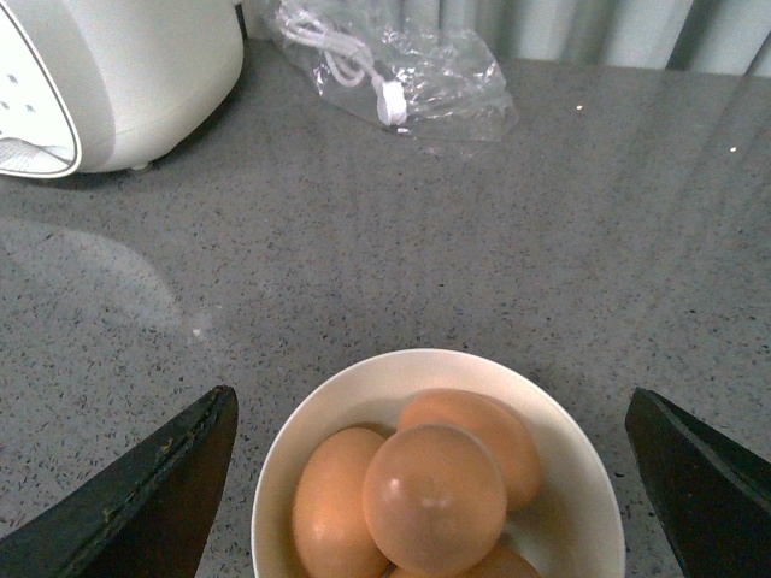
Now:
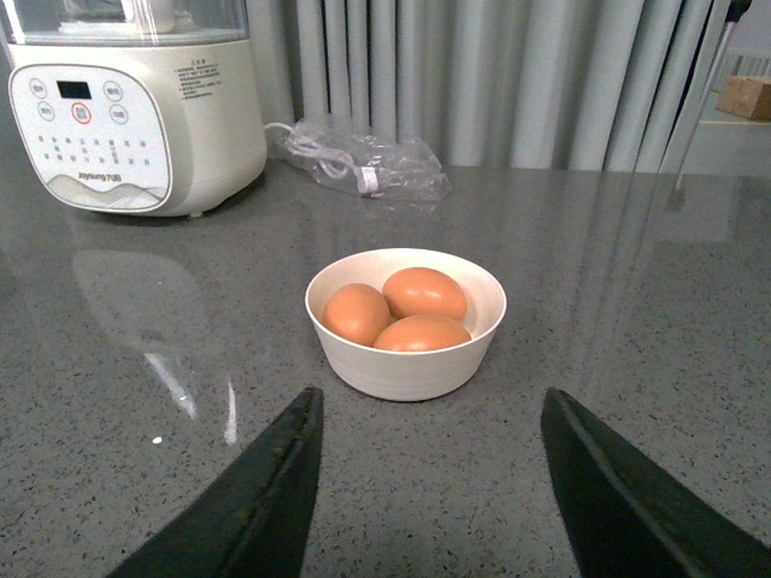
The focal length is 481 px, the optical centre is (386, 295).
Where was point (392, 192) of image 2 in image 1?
[427, 127]
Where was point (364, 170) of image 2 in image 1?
[387, 89]
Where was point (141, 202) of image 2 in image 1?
[43, 166]
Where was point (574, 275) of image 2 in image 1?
[706, 336]
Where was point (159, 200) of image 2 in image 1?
[68, 164]
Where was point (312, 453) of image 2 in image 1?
on the gripper
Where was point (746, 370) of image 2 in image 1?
out of view
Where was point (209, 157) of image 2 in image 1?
[135, 89]
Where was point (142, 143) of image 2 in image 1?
[13, 79]
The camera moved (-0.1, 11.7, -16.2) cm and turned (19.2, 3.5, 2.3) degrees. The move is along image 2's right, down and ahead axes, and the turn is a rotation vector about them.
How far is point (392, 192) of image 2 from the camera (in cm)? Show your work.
Match in image 1: (427, 127)
Lens distortion: small
Without the rotation = (427, 127) rotated by (-19.2, -3.5, -2.3) degrees = (393, 294)
Shift in y = 294 − 192 = 102 px
Pixels from centre = 294 − 295 = -1 px
Depth = (focal length × move down − pixels from centre × move ahead) / shift = (481 × 11.7 − (-1) × (-16.2)) / 102 = (5627.7 − 16.2) / 102 = 5611.5 / 102 = 55.0 cm
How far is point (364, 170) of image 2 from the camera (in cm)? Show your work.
Match in image 1: (387, 89)
Lens distortion: small
Without the rotation = (387, 89) rotated by (-19.2, -3.5, -2.3) degrees = (354, 262)
Shift in y = 262 − 170 = 92 px
Pixels from centre = 262 − 295 = -33 px
Depth = (focal length × move down − pixels from centre × move ahead) / shift = (481 × 11.7 − (-33) × (-16.2)) / 92 = (5627.7 − 534.6) / 92 = 5093.1 / 92 = 55.4 cm
